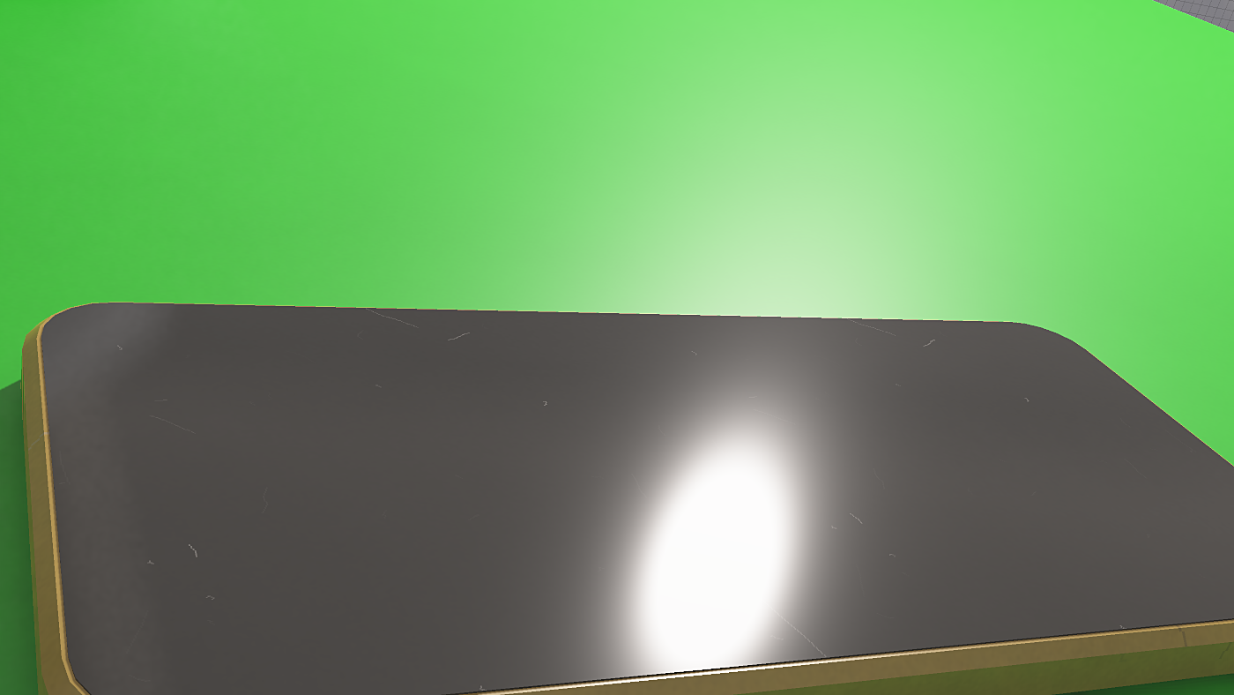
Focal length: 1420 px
[INFO] the surface at (77,332) distance to camera (metres): 0.166
[INFO] the surface at (721,687) depth (from camera) (metres): 0.136
[INFO] the surface at (671,566) vs the surface at (754,177) nearer: surface at (671,566)
[INFO] measured depth of the surface at (662,472) (metres): 0.166
[INFO] the surface at (311,520) depth (from camera) (metres): 0.143
[INFO] the surface at (456,175) depth from viewpoint (metres): 0.259
